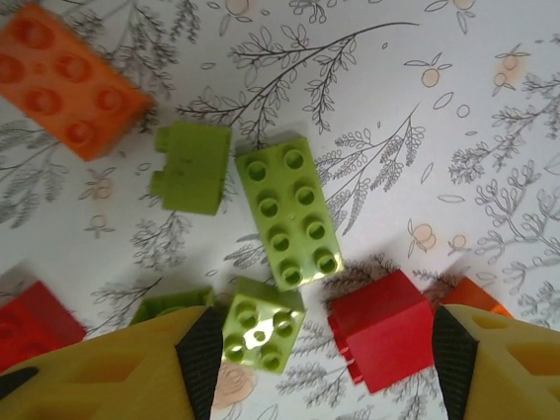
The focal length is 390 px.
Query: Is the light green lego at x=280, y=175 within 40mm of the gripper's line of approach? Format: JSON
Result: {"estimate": true}
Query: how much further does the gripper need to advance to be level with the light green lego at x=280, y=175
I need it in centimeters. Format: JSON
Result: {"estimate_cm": 7.7}
